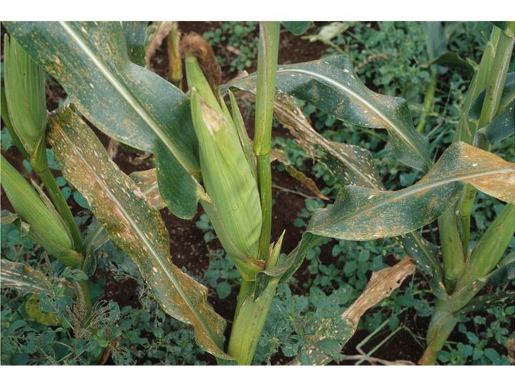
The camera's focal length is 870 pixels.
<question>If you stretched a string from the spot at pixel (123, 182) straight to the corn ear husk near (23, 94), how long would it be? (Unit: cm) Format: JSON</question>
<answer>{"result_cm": 17.7}</answer>
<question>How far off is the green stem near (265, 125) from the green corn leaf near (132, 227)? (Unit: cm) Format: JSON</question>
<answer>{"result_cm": 23.1}</answer>
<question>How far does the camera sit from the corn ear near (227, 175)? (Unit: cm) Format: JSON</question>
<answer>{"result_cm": 107.8}</answer>
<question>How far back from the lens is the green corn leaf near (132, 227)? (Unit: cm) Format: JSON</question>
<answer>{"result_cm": 118.0}</answer>
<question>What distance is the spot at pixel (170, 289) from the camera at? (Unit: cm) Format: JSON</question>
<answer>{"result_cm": 119.1}</answer>
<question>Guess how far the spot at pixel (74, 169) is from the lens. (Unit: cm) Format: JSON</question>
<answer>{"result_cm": 118.1}</answer>
